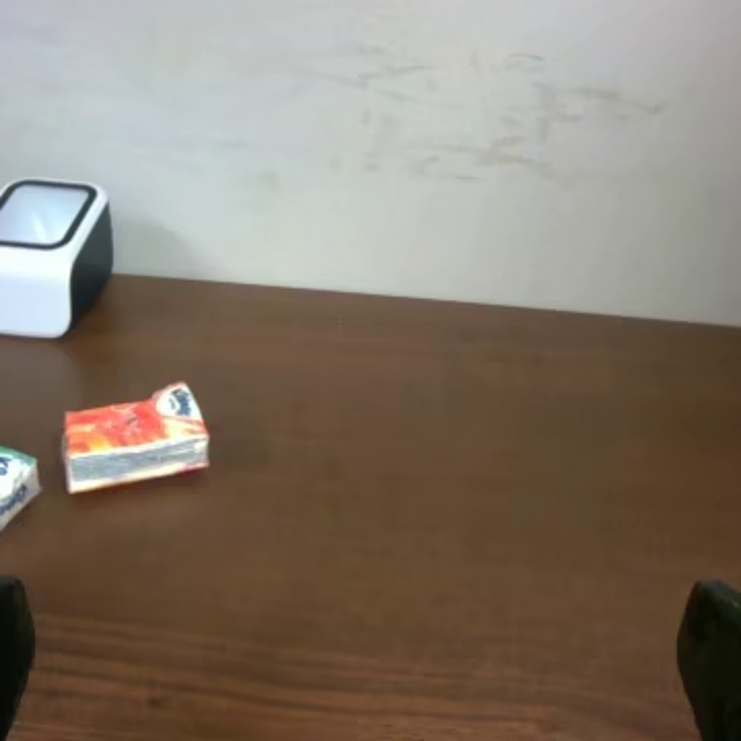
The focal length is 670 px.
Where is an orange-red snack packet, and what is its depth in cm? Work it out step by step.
Position in the image: (136, 441)
Edges: (64, 452), (205, 422)
Size in the image = sqrt((205 - 64)^2 + (452 - 422)^2) = 144 px
True size ≈ 7.4 cm
Depth = focal length * true size / size in the image = 670 * 7.4 / 144 = 34.4 cm
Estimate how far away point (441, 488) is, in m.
0.388
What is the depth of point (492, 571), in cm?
33.4
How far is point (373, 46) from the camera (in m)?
0.533
